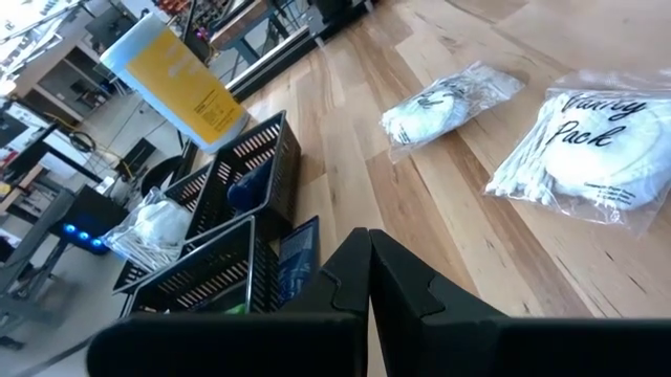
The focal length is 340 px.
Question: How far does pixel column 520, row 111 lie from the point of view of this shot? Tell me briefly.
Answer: Roughly 0.269m.

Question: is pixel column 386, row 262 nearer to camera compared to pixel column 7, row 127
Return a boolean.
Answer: True

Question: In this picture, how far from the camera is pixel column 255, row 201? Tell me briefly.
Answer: Around 0.350m.

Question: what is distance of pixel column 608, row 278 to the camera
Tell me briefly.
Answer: About 0.170m.

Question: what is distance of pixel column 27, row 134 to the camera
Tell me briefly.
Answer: 3.418m or so.

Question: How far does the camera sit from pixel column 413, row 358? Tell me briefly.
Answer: Approximately 0.062m.

